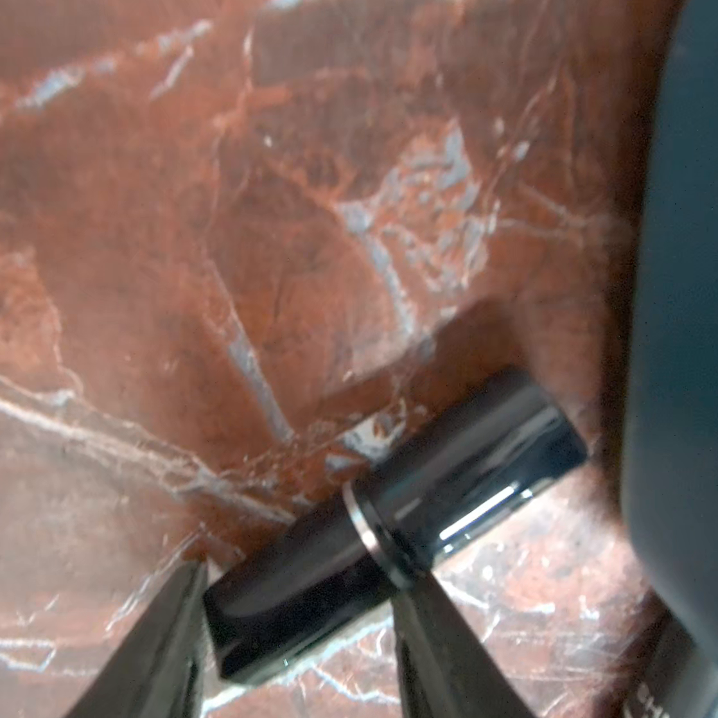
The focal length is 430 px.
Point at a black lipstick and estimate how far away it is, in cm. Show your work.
Position in the image: (502, 442)
Endpoints: (215, 651), (555, 405)
Size in the image = sqrt((555 - 215)^2 + (651 - 405)^2) = 420 px
True size ≈ 7.9 cm
Distance = focal length * true size / size in the image = 430 * 7.9 / 420 = 8.1 cm
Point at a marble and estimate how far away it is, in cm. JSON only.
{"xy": [121, 228], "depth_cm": 7.2}
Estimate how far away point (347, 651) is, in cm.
10.8
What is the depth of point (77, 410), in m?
0.082
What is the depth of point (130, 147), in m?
0.069
